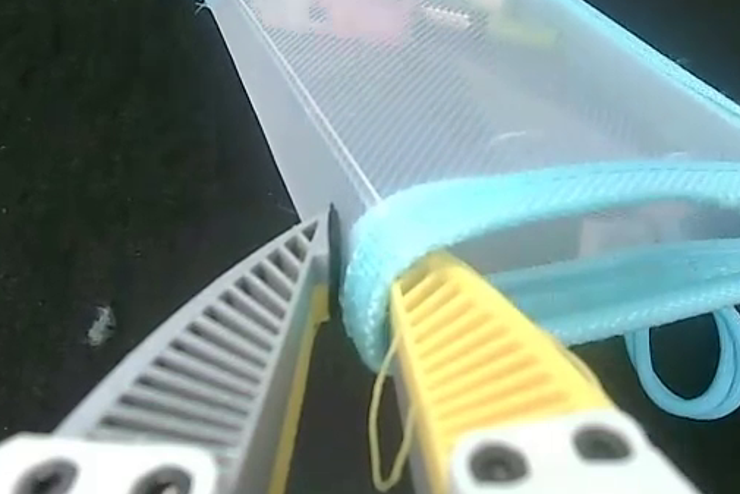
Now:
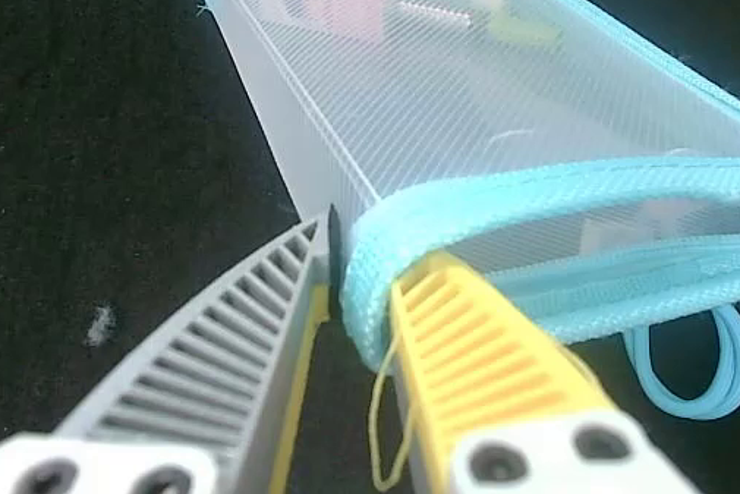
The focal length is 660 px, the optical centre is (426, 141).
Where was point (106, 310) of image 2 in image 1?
[106, 309]
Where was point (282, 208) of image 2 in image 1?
[281, 208]
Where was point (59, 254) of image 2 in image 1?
[59, 253]
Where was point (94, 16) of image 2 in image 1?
[95, 16]
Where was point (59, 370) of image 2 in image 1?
[59, 369]
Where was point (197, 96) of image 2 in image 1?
[197, 95]
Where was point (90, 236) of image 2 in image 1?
[90, 236]
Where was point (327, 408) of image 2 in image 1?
[327, 408]
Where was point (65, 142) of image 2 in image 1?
[65, 142]
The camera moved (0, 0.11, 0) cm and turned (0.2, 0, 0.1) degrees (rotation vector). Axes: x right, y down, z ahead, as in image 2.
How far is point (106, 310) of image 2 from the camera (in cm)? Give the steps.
Match in image 1: (106, 309)
Lens distortion: small
Corrected for the turn = (106, 309) rotated by (-0.2, 0, -0.1) degrees = (106, 312)
Disparity in y = 312 - 310 = 2 px, too small to triangulate
Depth by eye ≈ 26.3 cm
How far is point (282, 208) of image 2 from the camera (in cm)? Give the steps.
Match in image 1: (281, 208)
Lens distortion: small
Corrected for the turn = (281, 208) rotated by (-0.2, 0, -0.1) degrees = (281, 211)
Disparity in y = 211 - 208 = 3 px, too small to triangulate
Depth by eye ≈ 28.7 cm
